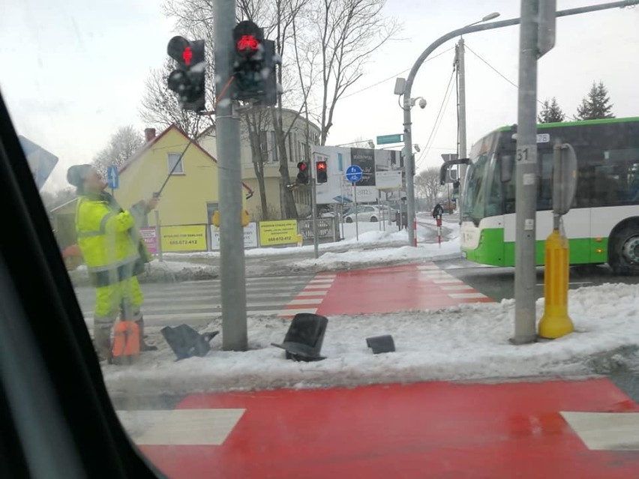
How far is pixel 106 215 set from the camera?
5059 mm

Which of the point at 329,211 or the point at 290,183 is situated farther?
the point at 329,211

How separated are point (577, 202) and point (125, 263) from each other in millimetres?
9112

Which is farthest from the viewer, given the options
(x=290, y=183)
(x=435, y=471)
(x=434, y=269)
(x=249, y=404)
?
(x=290, y=183)

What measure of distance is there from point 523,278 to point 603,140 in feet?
21.9

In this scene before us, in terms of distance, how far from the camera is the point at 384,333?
6637 millimetres

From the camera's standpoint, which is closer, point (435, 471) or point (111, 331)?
point (435, 471)

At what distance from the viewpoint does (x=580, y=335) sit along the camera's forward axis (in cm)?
565

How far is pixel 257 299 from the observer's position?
11000mm

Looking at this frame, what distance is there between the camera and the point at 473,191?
1187 cm

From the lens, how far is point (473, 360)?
5.20 metres

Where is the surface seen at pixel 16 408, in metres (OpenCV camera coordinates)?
(-1.12, 0.63, 1.98)

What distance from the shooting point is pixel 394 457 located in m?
3.50

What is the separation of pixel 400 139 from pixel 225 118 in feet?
40.7

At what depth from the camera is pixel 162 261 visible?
1380 cm

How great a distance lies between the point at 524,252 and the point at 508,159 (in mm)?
1353

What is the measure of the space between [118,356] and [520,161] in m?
4.56

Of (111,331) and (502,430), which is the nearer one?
(502,430)

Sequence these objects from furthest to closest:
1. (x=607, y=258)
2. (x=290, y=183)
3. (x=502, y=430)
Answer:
(x=290, y=183), (x=607, y=258), (x=502, y=430)

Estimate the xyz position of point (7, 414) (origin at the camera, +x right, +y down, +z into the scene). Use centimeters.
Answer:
(-113, 63, 193)

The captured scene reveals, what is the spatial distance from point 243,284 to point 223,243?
50 cm

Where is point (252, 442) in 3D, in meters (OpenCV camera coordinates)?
(-0.48, 1.45, 3.81)

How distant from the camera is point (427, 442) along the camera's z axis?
372cm
